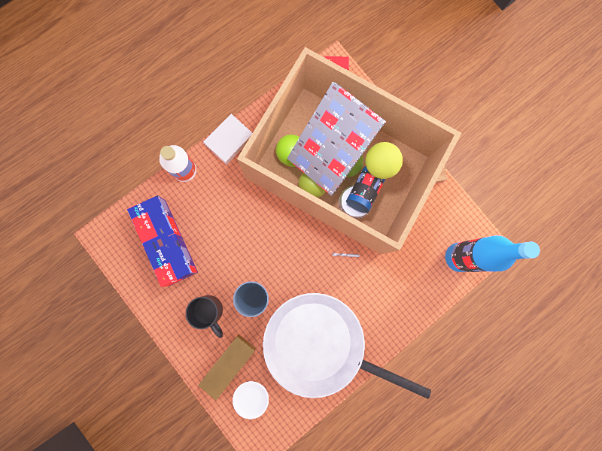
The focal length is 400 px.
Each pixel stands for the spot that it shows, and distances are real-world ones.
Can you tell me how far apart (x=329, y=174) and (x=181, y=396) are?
1177 millimetres

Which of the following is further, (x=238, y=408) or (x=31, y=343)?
(x=31, y=343)

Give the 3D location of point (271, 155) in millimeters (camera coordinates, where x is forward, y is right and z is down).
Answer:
(1033, -77, -181)

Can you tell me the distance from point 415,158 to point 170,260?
670 millimetres

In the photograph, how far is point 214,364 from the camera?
93.0 cm

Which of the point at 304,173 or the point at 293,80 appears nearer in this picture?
the point at 293,80

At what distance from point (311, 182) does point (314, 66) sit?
0.880ft

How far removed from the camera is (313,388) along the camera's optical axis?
3.102 ft

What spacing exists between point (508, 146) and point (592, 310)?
0.787 meters

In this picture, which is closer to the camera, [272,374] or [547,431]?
[272,374]

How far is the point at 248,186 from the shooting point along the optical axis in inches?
40.28

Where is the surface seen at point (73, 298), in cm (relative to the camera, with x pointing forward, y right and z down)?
(161.6, -92.4, 29.5)

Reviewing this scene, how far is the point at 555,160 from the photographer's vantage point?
5.824 feet

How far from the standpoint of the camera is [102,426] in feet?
5.120

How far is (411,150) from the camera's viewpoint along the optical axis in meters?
1.050

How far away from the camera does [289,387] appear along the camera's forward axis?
0.928 meters

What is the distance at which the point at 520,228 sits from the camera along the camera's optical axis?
173.0 centimetres
